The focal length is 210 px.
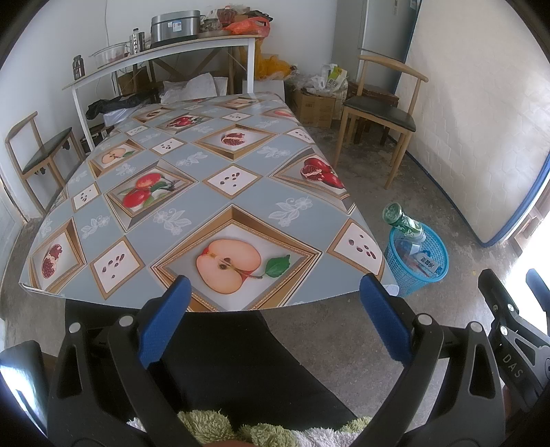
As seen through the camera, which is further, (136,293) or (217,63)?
(217,63)

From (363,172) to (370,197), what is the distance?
23.1 cm

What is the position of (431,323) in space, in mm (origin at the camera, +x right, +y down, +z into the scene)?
(63, 42, 60)

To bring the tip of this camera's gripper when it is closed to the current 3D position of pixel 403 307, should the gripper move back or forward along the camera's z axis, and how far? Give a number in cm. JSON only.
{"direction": "back", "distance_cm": 5.6}

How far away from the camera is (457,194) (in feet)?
3.374

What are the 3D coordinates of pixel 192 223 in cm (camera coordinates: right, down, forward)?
(-10.5, 0.6, 24.9)

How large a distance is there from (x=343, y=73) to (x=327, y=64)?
20.40 inches

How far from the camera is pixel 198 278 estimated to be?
0.198 meters

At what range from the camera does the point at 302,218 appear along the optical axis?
0.257 m

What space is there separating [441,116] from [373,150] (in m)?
0.645

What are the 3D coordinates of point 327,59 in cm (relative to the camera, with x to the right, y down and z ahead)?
(57.0, -177.3, 181.4)

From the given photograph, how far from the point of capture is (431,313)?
0.604 meters

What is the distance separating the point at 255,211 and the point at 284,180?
0.077 m

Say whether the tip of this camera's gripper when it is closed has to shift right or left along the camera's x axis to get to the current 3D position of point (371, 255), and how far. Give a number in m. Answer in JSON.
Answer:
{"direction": "right", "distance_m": 0.107}

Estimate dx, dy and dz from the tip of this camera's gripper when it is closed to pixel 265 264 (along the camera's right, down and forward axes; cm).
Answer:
(-1.1, 1.3, 8.4)

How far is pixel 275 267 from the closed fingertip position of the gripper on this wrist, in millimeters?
84

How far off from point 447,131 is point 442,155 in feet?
0.621

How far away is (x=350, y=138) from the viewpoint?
141.9 cm

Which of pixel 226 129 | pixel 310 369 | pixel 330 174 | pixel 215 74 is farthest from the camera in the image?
pixel 215 74

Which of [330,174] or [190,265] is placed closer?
[190,265]

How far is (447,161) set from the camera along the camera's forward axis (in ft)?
3.541

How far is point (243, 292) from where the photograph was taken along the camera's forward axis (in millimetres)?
193

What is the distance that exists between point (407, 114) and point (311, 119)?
79.6 cm

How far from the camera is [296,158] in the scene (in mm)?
351

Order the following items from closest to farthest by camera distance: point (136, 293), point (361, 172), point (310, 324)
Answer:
point (136, 293)
point (310, 324)
point (361, 172)

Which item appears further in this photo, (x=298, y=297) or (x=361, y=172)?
(x=361, y=172)

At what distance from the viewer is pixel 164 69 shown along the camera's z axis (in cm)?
149.7
